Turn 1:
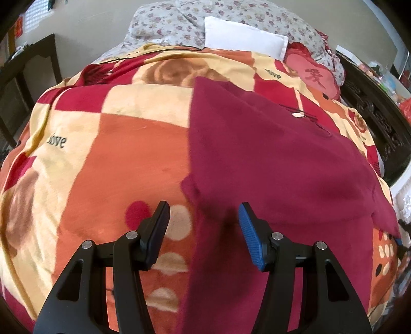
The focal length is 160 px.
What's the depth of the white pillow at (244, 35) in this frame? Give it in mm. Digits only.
501
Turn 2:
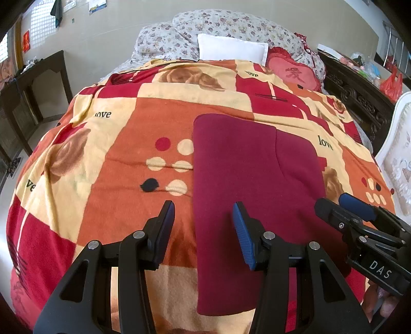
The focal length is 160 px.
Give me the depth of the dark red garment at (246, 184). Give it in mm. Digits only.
175
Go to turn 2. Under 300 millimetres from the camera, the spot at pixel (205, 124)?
yes
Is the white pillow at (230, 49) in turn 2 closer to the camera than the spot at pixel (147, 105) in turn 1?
no
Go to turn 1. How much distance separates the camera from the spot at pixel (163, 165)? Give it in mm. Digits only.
175
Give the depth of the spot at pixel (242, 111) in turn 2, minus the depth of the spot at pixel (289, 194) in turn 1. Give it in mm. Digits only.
163
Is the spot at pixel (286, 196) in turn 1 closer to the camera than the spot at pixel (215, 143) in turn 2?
yes
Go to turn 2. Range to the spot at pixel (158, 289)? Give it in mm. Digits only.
134
